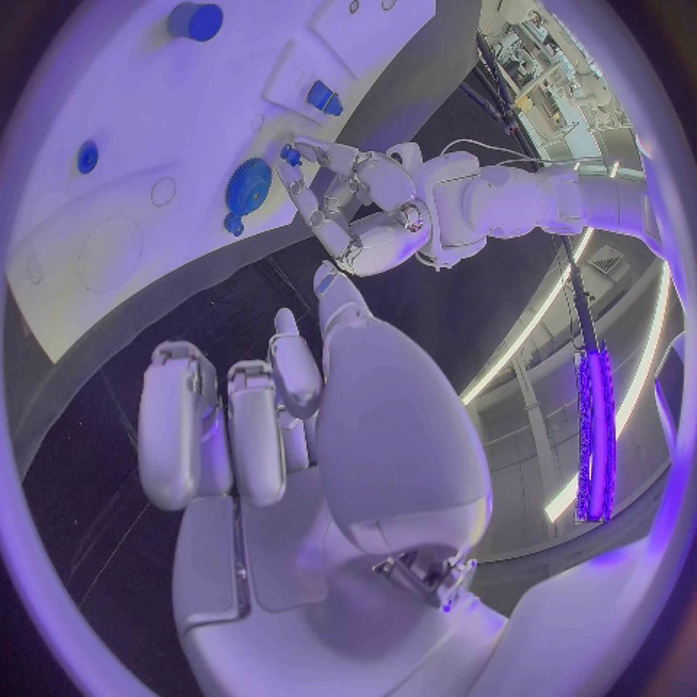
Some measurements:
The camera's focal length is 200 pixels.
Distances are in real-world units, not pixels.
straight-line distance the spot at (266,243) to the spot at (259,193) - 0.16 m
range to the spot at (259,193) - 0.19 m
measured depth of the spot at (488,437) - 2.30 m
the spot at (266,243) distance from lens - 0.35 m
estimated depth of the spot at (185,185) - 0.12 m
